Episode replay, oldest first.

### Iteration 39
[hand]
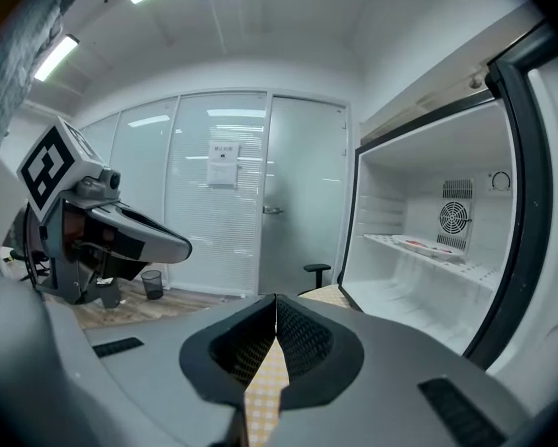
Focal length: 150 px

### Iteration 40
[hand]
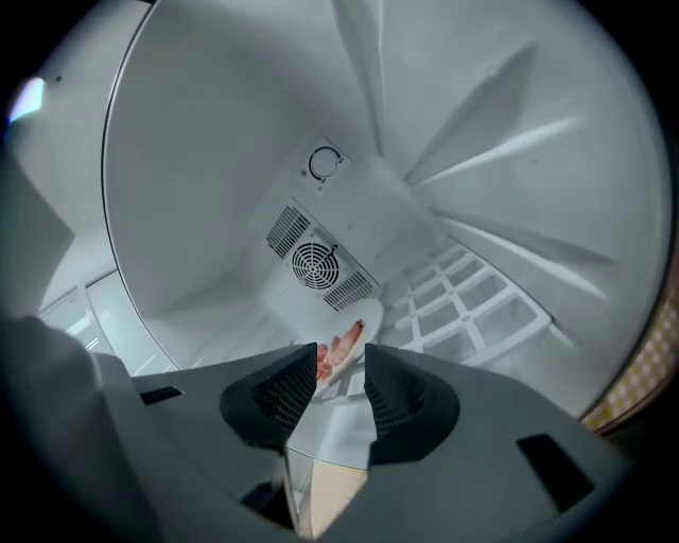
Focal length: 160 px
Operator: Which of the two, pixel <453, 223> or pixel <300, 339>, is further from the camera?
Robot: Pixel <300, 339>.
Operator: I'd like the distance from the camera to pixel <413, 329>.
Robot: 0.11 m.
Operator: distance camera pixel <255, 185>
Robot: 0.19 m.
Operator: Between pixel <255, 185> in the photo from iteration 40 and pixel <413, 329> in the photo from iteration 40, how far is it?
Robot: 0.25 m.
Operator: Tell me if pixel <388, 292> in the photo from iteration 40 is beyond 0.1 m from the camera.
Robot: Yep.
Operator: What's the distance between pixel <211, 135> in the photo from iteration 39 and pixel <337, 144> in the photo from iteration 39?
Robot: 1.41 m.
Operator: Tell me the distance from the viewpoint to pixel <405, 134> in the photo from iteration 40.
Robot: 0.06 m.
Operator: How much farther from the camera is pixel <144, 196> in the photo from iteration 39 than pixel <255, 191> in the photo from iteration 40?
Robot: 1.27 m.
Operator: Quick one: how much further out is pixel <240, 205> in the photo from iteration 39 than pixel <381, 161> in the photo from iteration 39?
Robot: 1.19 m.
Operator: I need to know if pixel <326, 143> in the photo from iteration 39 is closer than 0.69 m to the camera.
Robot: Nope.
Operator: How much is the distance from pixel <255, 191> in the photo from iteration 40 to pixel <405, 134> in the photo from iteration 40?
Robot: 0.21 m.
